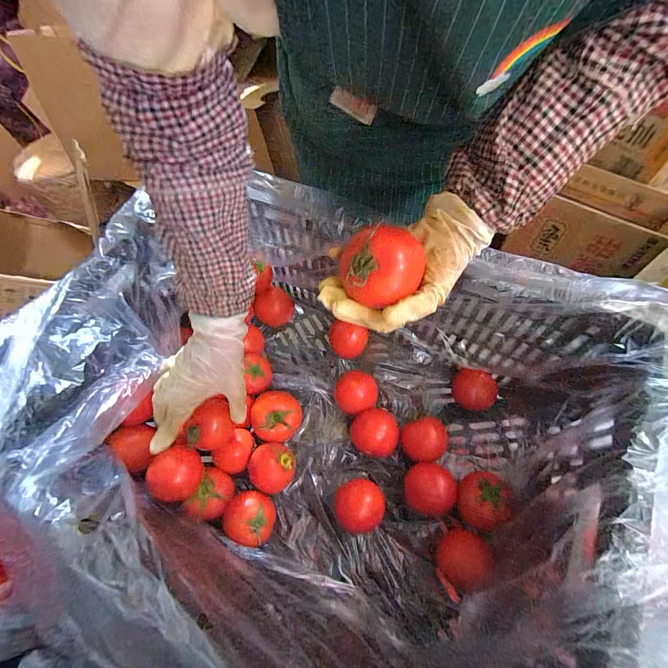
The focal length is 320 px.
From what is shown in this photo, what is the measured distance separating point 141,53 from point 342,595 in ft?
1.761

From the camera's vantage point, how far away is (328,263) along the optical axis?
1.494 feet

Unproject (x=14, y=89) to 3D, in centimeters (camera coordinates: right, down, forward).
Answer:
(-129.7, -99.5, 131.4)

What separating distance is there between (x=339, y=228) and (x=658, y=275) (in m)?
1.560

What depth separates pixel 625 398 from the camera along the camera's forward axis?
11.27 inches

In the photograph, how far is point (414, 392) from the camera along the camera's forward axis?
49.4 centimetres

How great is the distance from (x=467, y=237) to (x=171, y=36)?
0.257m

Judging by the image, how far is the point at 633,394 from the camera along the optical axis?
278mm

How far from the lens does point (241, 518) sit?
1.297 ft

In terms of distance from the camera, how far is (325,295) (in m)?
0.287

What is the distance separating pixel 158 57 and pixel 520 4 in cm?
29.1

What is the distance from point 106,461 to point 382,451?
0.316 m

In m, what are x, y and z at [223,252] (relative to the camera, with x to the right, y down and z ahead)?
(-0.112, -0.082, 0.328)

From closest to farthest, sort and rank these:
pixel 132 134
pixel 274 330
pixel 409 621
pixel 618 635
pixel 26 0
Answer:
pixel 618 635 < pixel 132 134 < pixel 409 621 < pixel 274 330 < pixel 26 0

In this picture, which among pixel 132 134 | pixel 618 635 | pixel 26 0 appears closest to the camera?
pixel 618 635

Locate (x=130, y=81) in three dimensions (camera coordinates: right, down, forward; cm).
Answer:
(-13.7, -17.0, 21.8)

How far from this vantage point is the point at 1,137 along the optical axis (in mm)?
1379

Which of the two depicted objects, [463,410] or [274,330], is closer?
[463,410]

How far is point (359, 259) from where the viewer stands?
0.879 ft

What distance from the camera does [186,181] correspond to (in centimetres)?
28.1

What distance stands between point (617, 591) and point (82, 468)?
17.37 inches

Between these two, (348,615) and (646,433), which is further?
(348,615)

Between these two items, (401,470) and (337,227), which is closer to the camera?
(337,227)
